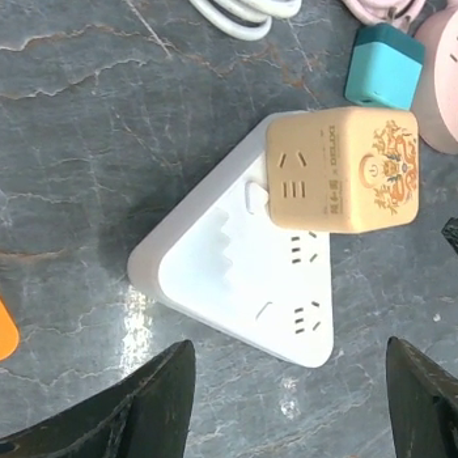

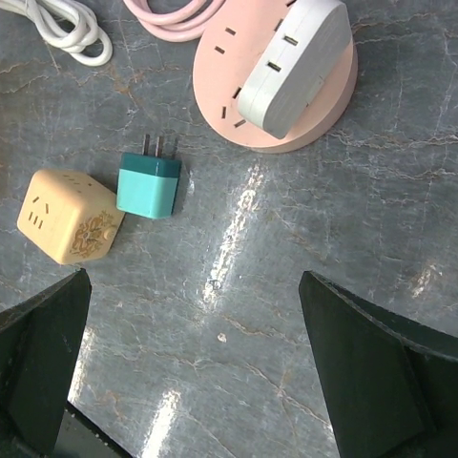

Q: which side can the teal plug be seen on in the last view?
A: left
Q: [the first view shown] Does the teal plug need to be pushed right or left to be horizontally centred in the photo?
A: left
